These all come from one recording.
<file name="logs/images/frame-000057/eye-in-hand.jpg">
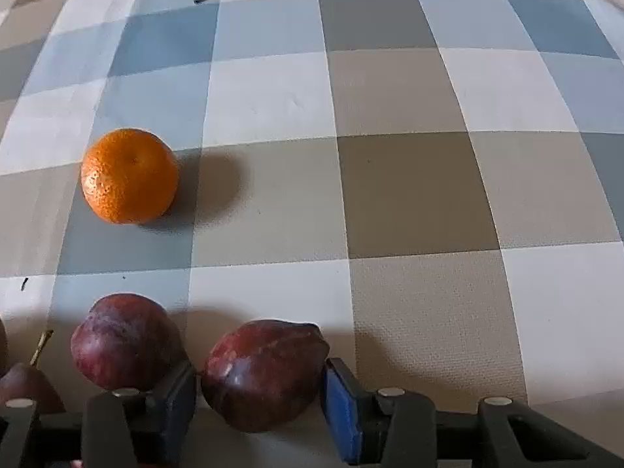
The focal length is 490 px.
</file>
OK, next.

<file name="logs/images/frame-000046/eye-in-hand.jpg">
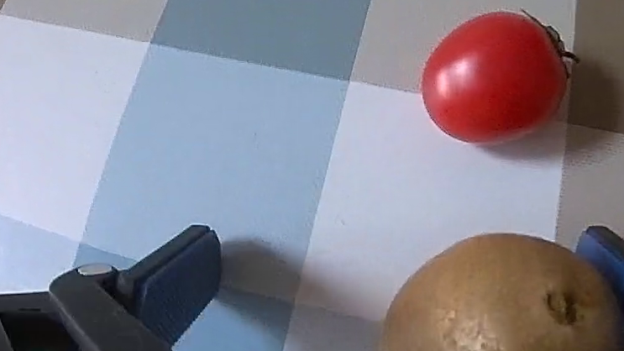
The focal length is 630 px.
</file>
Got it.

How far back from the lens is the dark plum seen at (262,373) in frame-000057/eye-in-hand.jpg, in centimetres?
13.0 centimetres

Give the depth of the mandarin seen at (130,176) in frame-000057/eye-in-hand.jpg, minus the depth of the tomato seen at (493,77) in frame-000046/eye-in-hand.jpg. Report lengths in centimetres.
4.8 centimetres

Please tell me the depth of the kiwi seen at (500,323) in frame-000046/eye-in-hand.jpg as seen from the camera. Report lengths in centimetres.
10.9 centimetres

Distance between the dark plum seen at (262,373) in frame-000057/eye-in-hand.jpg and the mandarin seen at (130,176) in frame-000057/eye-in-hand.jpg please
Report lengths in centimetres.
11.1 centimetres

